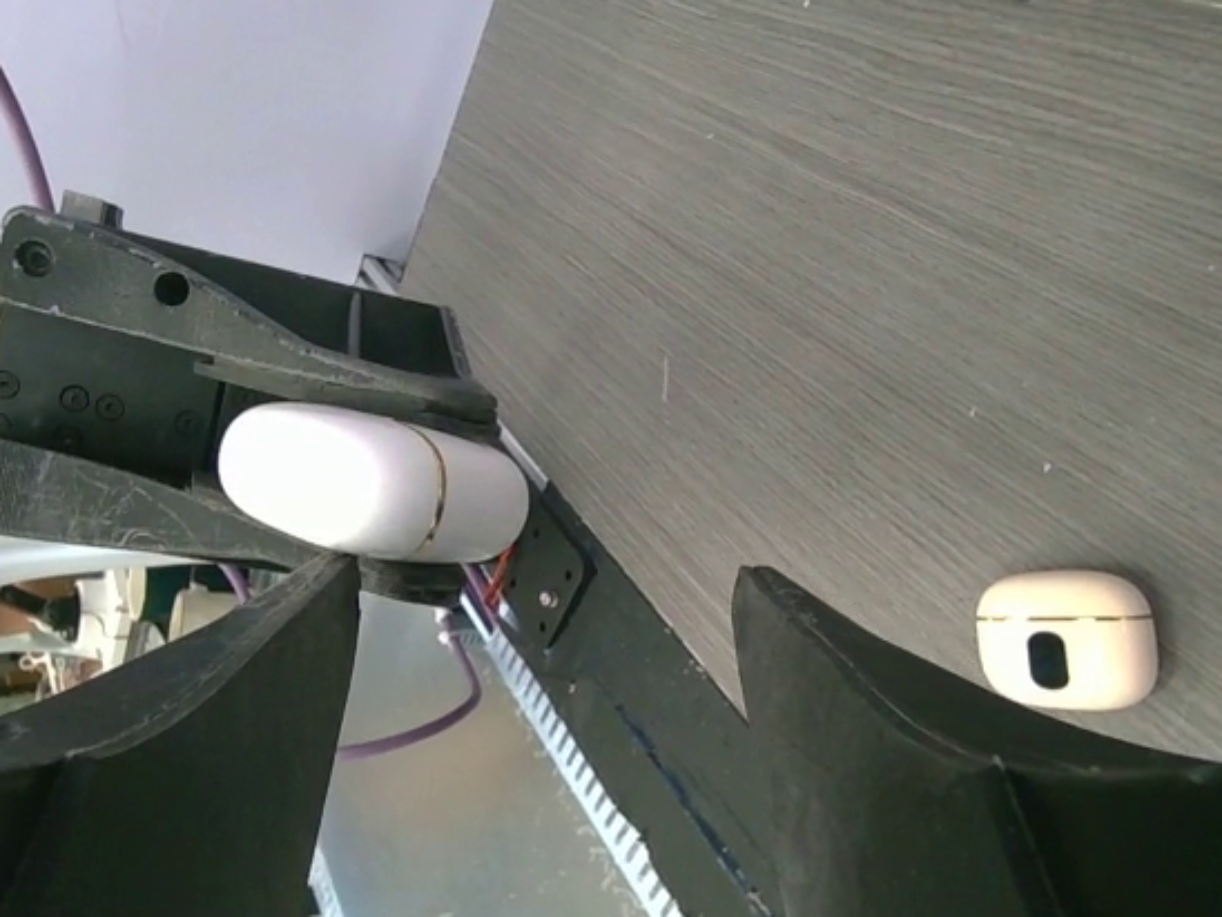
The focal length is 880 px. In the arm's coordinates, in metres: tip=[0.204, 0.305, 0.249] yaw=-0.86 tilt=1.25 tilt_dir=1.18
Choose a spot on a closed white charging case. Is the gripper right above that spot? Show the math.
Closed white charging case: at (366, 483)
Where the gripper would land: (1079, 593)
Offset right in the picture ≈ -0.003 m
Offset up in the picture ≈ 0.015 m
Picture right, in the arm's axes = (cos(yaw), sin(yaw)) = (cos(-0.86), sin(-0.86)) = (0.652, -0.758)
Picture up, in the arm's axes = (-sin(yaw), cos(yaw)) = (0.758, 0.652)
Move = offset right × picture right + offset up × picture up = -0.003 × (0.652, -0.758) + 0.015 × (0.758, 0.652) = (0.009, 0.012) m
Goal = tip + move = (0.204, 0.305) + (0.009, 0.012) = (0.213, 0.317) m
Length of the move = √(0.009² + 0.012²) = 0.015 m
Lined up (within 0.02 m)? 0.015 < 0.02, so yes
